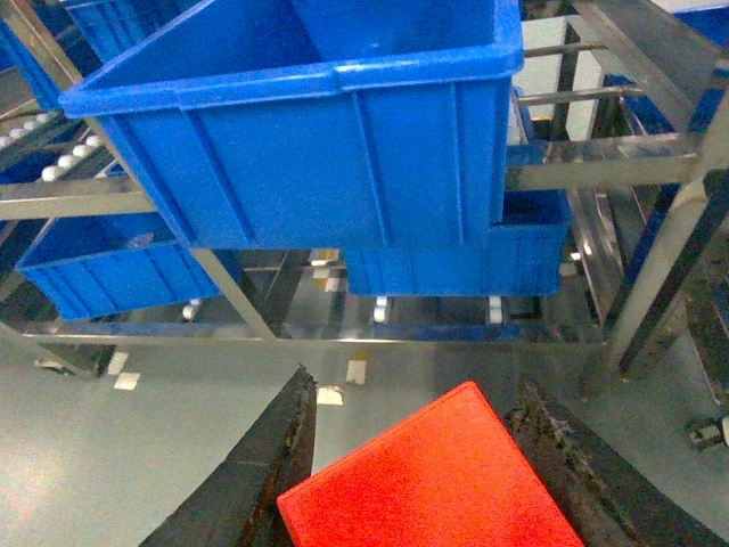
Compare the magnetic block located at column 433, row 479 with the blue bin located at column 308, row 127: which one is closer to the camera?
magnetic block
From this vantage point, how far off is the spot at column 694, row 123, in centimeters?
47.3
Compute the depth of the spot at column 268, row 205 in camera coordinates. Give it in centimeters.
41.0
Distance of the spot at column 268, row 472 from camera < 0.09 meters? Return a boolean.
True
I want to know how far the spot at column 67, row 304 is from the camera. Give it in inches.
39.2
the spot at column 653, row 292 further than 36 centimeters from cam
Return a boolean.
True
